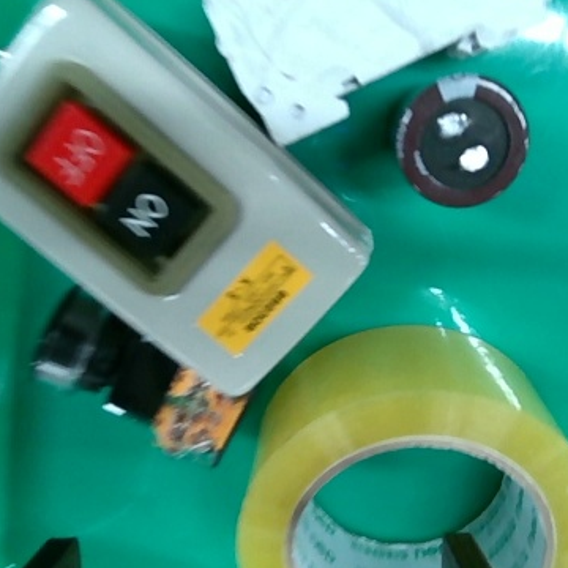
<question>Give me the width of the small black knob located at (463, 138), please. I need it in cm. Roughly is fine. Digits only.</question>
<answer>3</answer>
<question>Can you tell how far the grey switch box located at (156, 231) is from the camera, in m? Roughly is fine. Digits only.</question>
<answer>0.15</answer>
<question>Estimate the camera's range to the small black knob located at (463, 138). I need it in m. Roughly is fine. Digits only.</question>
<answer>0.14</answer>
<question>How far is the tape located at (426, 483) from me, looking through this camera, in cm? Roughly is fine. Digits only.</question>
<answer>23</answer>
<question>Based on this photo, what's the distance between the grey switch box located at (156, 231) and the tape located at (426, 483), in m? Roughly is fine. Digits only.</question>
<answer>0.14</answer>
